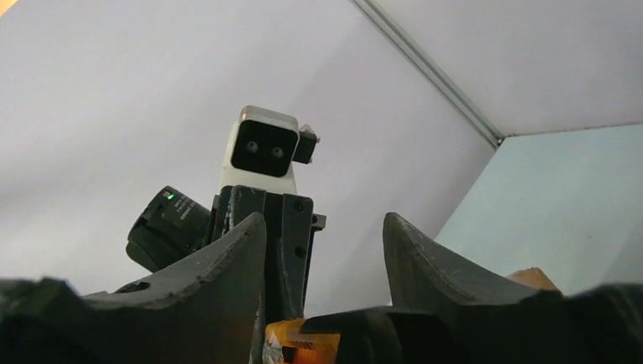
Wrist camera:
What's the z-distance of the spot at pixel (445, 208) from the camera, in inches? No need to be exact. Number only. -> 35
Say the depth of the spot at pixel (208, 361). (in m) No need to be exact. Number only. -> 0.08
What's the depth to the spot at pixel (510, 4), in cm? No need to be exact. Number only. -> 58
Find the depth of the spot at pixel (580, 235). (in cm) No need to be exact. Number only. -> 54
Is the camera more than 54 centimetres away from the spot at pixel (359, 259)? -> yes
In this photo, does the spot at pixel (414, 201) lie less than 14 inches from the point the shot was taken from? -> no
